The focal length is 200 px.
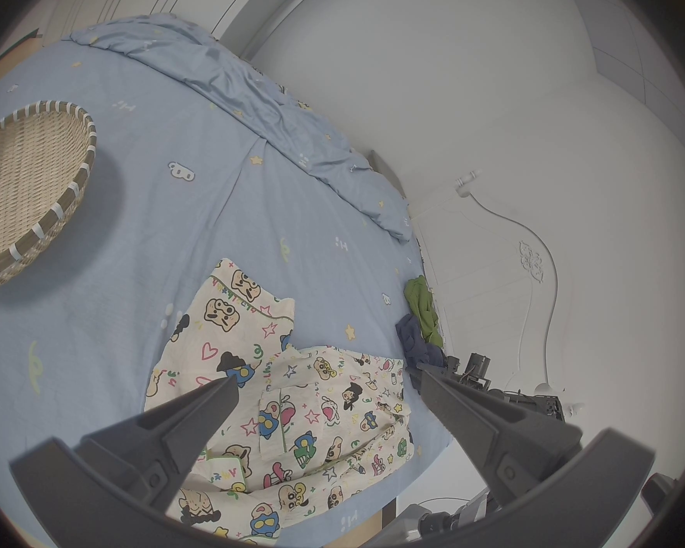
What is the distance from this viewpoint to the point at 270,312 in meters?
0.307

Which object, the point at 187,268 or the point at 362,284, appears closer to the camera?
the point at 187,268

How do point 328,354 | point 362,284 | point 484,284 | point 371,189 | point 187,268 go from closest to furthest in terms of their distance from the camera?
1. point 187,268
2. point 328,354
3. point 362,284
4. point 371,189
5. point 484,284

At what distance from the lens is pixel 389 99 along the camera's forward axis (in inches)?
46.01

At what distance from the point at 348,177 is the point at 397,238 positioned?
15.77 inches

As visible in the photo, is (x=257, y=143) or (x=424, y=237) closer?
(x=257, y=143)

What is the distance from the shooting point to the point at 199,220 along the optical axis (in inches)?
10.45

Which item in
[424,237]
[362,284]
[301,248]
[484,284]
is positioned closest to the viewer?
[301,248]

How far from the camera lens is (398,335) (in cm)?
60.7

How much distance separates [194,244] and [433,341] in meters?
0.779

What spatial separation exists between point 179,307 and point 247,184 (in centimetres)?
28.4

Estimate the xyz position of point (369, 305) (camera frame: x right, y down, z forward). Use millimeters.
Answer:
(74, 86, 546)

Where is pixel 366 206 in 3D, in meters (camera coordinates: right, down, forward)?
(0.095, -0.258, 0.754)

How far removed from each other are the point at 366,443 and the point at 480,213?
1261 millimetres

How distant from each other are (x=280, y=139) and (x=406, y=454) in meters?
0.919

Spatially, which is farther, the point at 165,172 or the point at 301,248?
the point at 301,248

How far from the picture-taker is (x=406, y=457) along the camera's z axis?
0.384 m

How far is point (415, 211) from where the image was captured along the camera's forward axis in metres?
1.414

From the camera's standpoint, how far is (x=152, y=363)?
155mm

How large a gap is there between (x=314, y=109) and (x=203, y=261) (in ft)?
5.050

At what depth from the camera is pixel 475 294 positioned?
36.44 inches

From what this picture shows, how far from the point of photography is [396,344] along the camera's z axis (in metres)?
0.583

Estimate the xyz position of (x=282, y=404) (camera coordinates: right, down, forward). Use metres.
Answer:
(-0.087, 0.193, 0.257)
